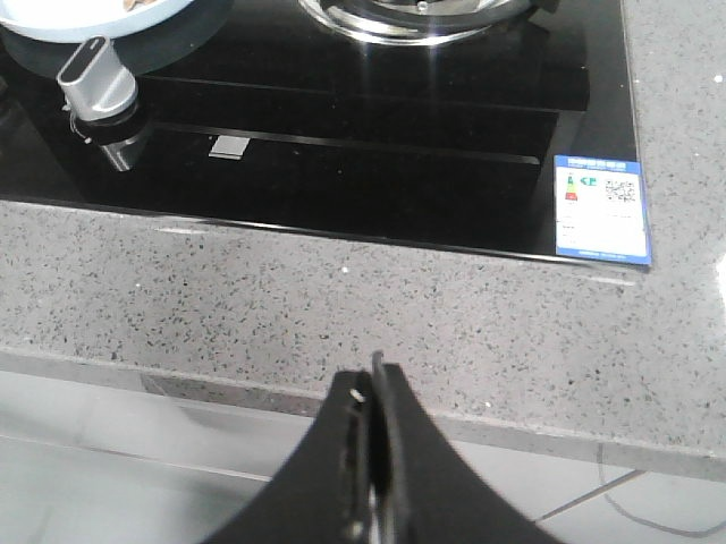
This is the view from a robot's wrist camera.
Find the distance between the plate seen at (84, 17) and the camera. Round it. ~39 centimetres.
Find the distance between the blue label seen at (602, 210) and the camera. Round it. ~29 centimetres.
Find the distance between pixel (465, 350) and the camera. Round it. ~26 centimetres.
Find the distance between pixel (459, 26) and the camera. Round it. ~36 centimetres.
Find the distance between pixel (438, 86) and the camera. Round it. ~35 centimetres.
